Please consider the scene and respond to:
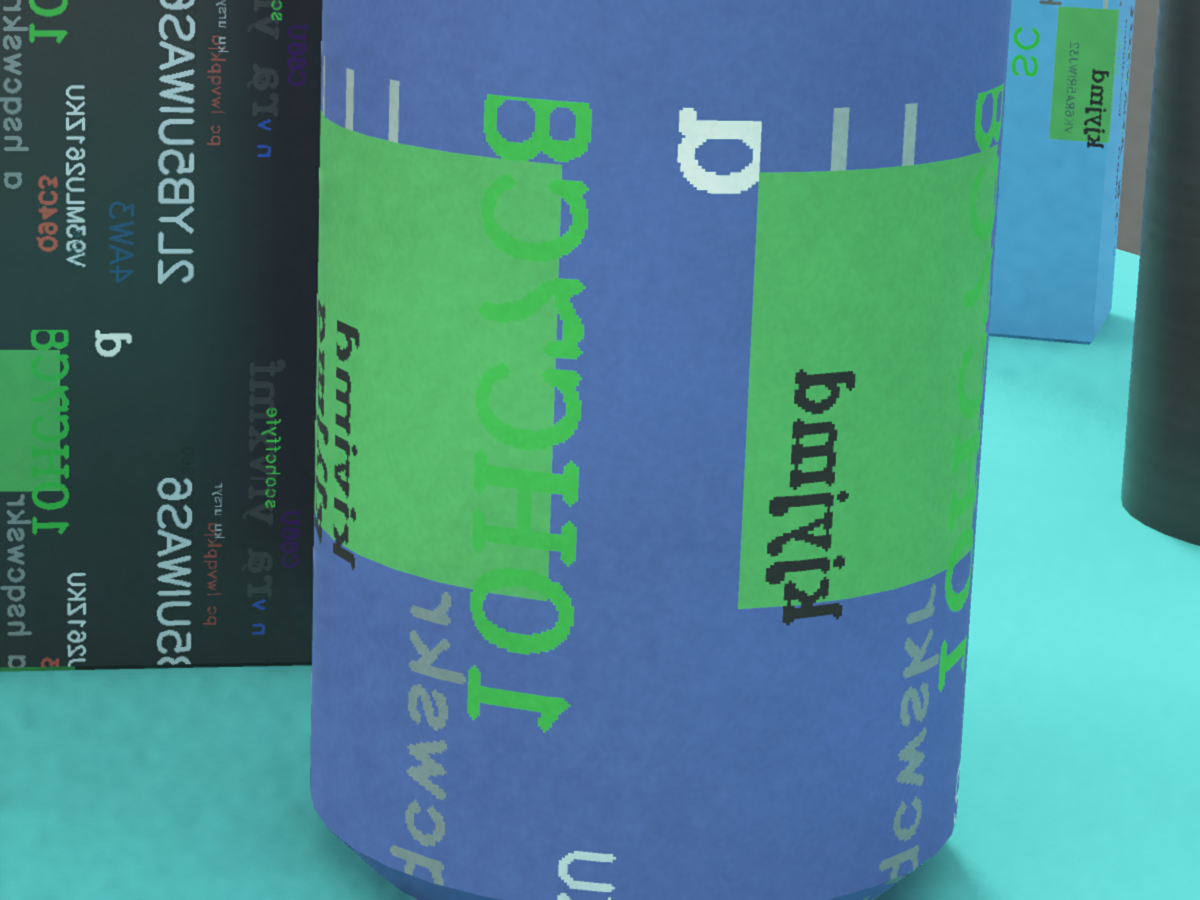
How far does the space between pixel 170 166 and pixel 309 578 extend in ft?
0.19

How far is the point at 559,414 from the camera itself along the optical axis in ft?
1.05

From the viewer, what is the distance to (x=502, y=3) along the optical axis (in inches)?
12.38

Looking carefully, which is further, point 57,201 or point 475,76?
point 57,201

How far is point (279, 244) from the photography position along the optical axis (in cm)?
41.4

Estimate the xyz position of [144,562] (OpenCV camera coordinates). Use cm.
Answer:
(-6.0, 1.5, 42.1)

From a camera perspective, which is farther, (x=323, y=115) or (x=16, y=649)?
(x=16, y=649)

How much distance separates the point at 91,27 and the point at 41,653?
0.269ft

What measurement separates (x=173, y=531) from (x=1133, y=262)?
37.4cm

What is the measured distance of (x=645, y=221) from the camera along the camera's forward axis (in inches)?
12.43

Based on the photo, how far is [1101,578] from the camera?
48.5cm

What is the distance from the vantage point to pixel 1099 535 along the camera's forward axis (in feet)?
1.67

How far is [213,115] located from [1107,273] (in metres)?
0.30

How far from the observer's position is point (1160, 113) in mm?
507

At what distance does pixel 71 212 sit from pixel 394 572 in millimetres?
96

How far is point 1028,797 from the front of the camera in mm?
390

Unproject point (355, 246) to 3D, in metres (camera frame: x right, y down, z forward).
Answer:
(-0.025, -0.021, 0.335)

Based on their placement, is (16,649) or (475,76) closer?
(475,76)

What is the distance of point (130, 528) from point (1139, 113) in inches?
66.60

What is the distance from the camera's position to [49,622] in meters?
0.42

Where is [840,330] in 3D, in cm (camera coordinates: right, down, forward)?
(2.4, -1.2, 32.3)

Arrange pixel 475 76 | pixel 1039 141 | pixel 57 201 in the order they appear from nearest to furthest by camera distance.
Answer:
pixel 475 76, pixel 57 201, pixel 1039 141

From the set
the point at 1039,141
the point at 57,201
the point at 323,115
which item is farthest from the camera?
the point at 1039,141
